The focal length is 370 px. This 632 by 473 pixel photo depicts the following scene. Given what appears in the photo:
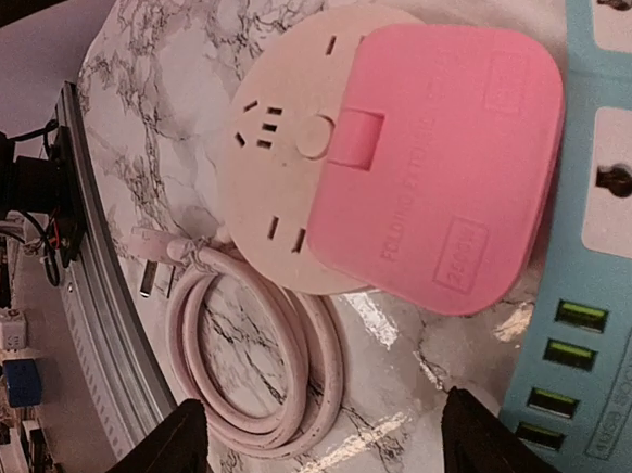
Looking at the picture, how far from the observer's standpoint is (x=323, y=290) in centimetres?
11.3

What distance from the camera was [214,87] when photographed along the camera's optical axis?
202 mm

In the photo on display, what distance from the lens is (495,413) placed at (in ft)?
0.34

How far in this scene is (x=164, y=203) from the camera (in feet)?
0.73

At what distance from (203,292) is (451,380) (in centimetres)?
12.5

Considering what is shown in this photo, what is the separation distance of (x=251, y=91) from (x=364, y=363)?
11.3cm

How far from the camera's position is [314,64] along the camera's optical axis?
12.0cm

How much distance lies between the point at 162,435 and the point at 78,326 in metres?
0.32

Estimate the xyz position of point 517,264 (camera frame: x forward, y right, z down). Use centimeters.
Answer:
(6.5, 3.9, 0.5)

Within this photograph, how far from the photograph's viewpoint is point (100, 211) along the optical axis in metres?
0.30

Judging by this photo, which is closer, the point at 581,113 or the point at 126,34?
the point at 581,113

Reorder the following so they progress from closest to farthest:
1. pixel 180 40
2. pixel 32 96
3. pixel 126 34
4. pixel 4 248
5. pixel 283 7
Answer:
1. pixel 283 7
2. pixel 180 40
3. pixel 126 34
4. pixel 32 96
5. pixel 4 248

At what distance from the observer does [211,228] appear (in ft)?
0.63

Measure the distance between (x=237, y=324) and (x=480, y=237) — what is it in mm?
135

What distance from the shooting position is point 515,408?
7.6cm

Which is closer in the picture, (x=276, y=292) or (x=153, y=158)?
(x=276, y=292)

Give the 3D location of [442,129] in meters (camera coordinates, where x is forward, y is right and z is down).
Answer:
(0.076, 0.027, -0.023)

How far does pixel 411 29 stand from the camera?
0.08 metres

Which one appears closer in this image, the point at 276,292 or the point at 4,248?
the point at 276,292

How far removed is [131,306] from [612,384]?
28.0 cm

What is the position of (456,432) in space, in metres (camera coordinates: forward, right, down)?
(0.089, 0.039, 0.054)

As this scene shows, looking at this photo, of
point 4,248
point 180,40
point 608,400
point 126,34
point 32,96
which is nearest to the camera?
point 608,400

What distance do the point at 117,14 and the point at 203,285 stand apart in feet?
1.23
